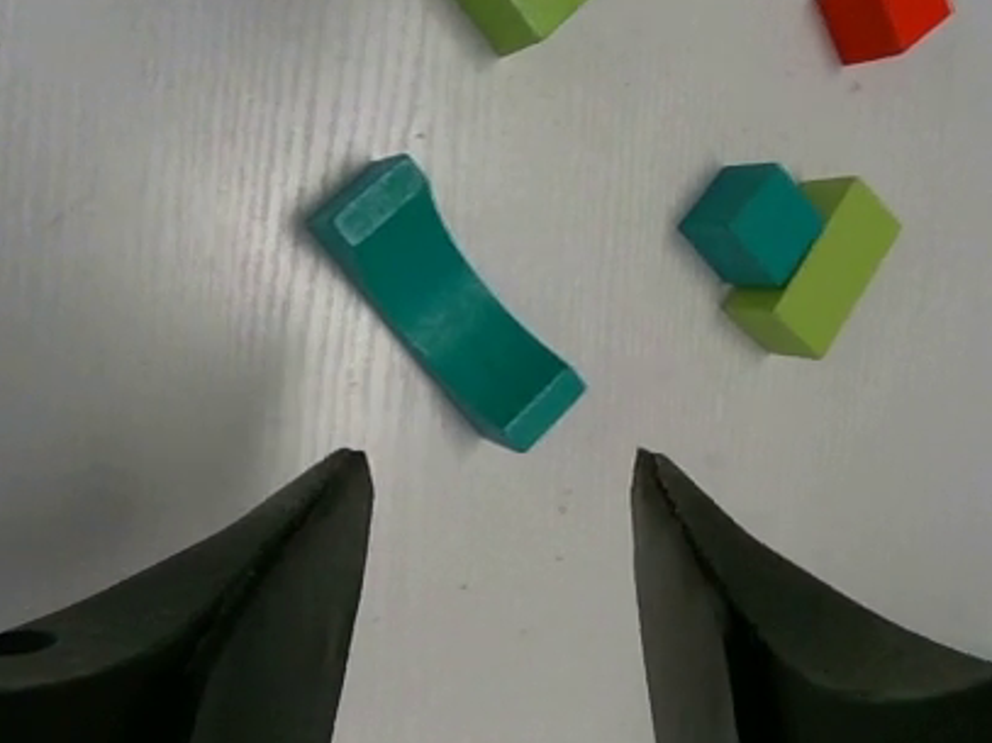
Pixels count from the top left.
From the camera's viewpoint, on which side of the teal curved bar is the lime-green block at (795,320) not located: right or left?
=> left
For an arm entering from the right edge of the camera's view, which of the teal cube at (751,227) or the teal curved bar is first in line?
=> the teal cube
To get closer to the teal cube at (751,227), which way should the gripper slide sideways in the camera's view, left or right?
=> right
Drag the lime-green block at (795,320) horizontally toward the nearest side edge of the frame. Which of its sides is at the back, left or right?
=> left
